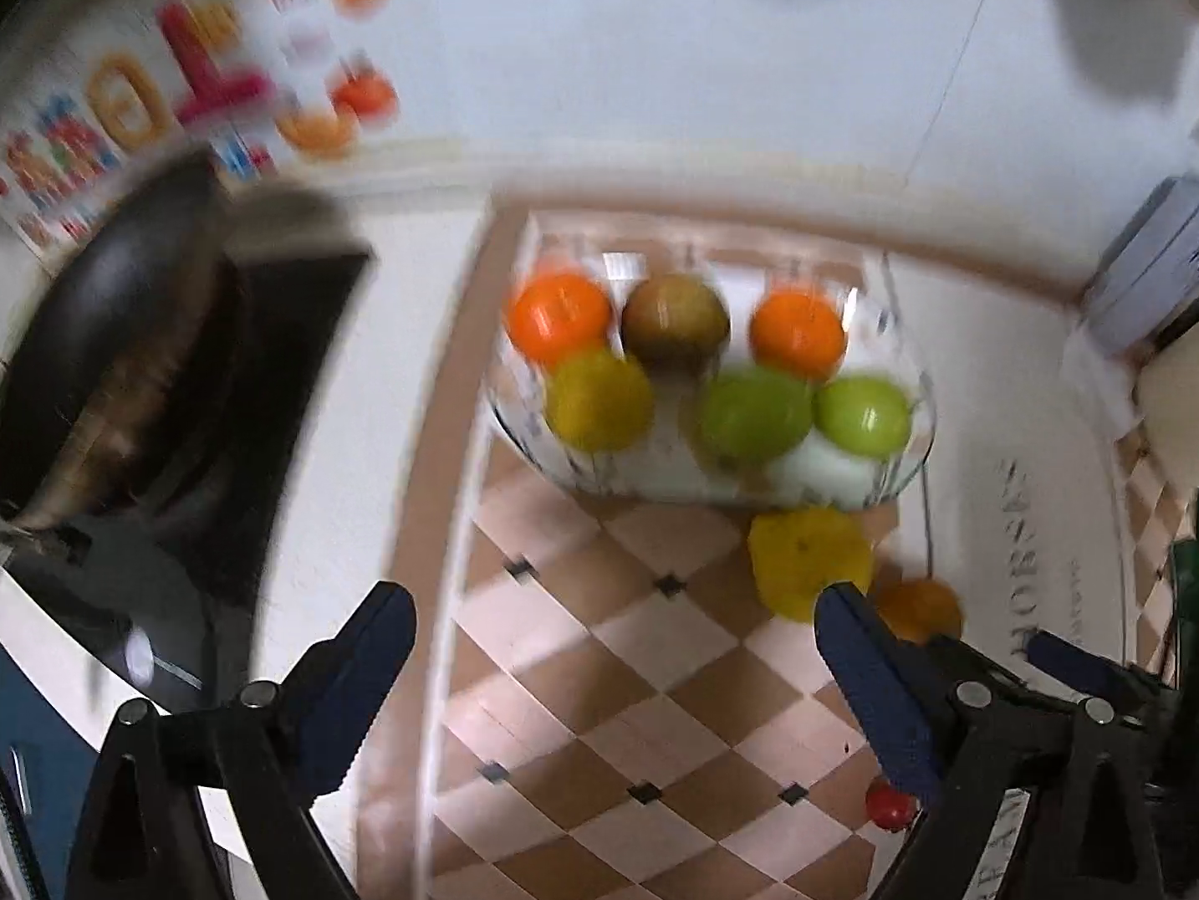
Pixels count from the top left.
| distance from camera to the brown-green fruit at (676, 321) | 10.7 inches. |
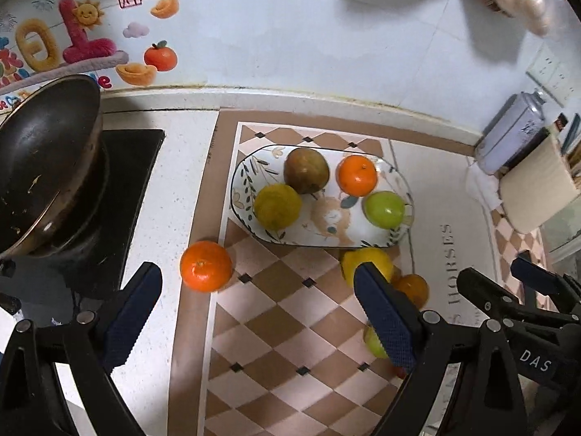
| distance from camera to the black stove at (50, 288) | 11.0 inches. |
